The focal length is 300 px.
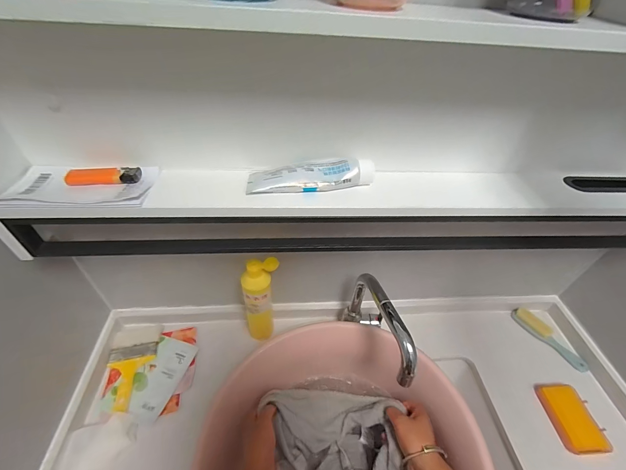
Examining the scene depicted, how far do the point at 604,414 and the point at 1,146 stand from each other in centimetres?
108.1

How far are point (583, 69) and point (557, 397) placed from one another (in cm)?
58.4

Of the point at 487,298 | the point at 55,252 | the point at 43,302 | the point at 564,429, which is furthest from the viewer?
the point at 487,298

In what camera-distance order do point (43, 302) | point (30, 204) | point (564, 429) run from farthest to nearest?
point (564, 429), point (43, 302), point (30, 204)

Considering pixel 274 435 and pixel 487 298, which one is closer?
pixel 274 435

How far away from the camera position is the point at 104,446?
493 millimetres

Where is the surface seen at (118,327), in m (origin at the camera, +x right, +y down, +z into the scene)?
(-0.419, 0.200, 0.641)

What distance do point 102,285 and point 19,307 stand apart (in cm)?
15.6

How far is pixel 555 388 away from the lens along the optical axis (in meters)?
0.585

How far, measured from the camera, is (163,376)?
1.926 feet

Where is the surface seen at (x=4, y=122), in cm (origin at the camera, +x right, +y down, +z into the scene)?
(-36.6, -13.4, 35.2)

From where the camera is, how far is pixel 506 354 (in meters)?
0.717

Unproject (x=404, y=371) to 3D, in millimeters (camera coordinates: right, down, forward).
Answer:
(132, 198, 429)

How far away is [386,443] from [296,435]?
0.479ft

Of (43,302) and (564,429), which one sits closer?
(43,302)

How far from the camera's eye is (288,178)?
383 mm

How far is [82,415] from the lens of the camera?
52.7 centimetres

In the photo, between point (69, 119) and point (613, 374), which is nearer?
point (69, 119)

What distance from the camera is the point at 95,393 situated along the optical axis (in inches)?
22.00

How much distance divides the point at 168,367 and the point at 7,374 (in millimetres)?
234

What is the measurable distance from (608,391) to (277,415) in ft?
2.198

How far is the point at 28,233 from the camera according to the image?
0.378m

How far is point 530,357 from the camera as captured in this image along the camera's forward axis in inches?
27.26
